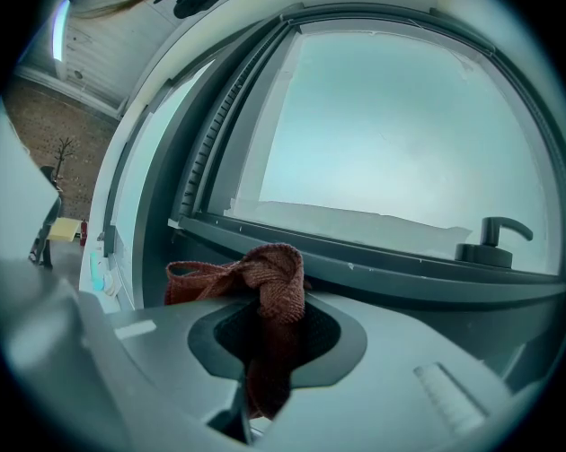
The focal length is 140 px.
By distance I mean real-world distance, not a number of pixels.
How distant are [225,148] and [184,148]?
6.3cm

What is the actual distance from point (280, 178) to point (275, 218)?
6.3cm

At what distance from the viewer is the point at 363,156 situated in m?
0.158

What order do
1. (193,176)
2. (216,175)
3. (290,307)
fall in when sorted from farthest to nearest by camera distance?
(216,175) > (193,176) > (290,307)

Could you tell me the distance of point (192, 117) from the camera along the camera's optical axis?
0.153 metres

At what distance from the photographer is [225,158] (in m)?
0.186

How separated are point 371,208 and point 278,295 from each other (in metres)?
0.150

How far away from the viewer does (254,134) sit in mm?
229

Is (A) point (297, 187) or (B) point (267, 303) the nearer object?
(B) point (267, 303)

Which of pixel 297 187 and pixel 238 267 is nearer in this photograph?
pixel 238 267

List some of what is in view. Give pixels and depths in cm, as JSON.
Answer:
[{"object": "cloth", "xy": [265, 284], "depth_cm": 7.5}]

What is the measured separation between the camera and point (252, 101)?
19.9cm

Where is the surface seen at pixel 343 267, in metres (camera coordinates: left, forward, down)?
(-0.040, 0.083, 0.027)

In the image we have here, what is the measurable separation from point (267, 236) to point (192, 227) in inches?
3.60

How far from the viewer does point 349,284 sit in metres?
0.080

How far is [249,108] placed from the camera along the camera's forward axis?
196 mm

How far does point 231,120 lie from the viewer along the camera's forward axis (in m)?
0.180

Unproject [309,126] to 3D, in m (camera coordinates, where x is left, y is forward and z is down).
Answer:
(-0.044, 0.192, -0.164)
